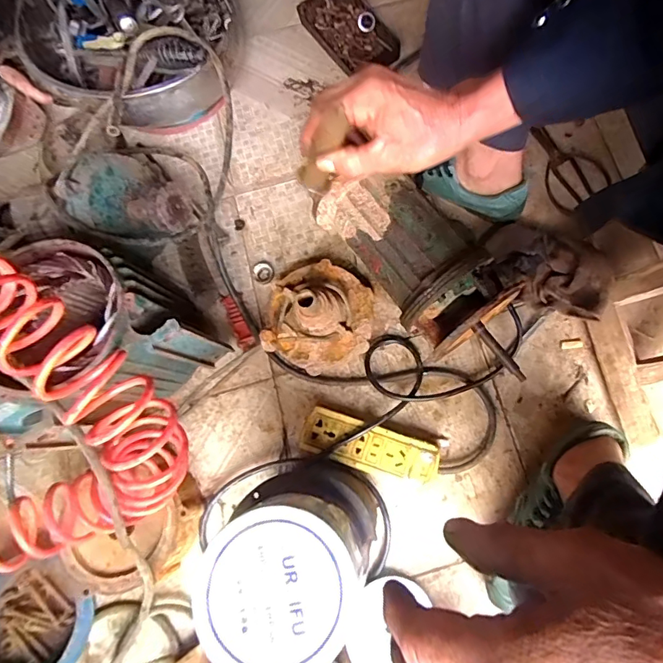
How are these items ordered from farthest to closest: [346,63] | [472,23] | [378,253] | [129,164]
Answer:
[346,63] > [129,164] > [378,253] > [472,23]

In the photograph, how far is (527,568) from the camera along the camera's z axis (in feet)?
0.612

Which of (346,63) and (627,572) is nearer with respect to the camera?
(627,572)

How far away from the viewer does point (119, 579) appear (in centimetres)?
62.3

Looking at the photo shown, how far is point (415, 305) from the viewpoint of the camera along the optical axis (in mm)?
553

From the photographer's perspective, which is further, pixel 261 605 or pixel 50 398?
pixel 50 398

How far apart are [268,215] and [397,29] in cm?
41.6

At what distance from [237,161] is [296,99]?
0.152 meters

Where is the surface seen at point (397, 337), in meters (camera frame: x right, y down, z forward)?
(0.102, 0.006, 0.681)

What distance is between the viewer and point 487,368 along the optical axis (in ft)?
2.147

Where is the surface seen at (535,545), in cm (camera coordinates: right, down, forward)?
(8.5, 8.8, 18.7)

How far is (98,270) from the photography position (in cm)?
56.0

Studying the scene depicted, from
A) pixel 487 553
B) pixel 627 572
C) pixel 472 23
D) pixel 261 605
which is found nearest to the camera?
pixel 627 572

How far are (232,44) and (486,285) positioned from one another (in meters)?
0.528

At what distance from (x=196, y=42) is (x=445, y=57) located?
35.6cm

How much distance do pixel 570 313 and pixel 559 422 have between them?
0.516 feet

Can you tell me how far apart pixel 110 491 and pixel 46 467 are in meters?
0.292

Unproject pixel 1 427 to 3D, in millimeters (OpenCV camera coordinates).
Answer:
(-372, 106, 613)

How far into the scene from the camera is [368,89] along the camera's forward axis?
33.8cm

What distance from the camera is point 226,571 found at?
0.392m

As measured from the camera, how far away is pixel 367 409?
672 millimetres

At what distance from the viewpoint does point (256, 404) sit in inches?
27.66
